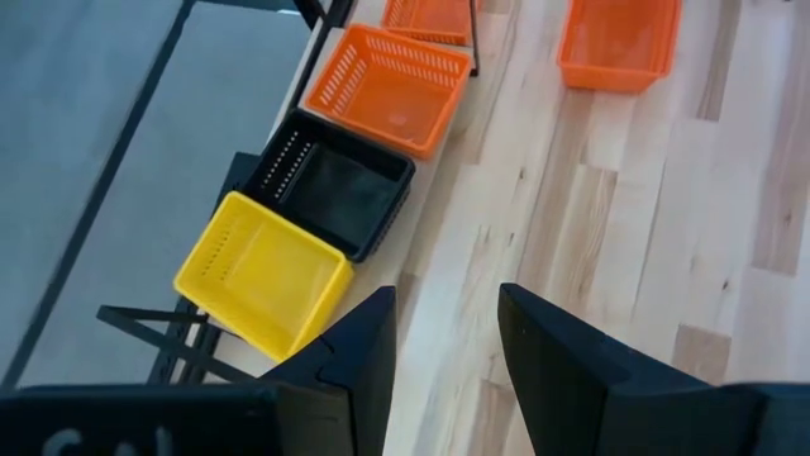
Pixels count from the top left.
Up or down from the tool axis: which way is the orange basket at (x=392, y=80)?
up
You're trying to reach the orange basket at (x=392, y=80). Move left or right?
left
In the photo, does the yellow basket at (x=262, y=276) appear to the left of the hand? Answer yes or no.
yes
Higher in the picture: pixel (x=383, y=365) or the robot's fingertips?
the robot's fingertips
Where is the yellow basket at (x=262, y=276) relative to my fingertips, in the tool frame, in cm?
17.2 left, 14.4 down, 30.9 forward
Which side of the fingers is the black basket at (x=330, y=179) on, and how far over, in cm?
10.0 left
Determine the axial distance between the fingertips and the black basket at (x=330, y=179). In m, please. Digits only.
0.362
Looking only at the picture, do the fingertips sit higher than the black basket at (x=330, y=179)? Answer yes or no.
no
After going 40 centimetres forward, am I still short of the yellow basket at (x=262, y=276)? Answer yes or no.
no
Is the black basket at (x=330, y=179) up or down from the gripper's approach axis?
down
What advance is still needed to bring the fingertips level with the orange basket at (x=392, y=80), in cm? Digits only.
44.2
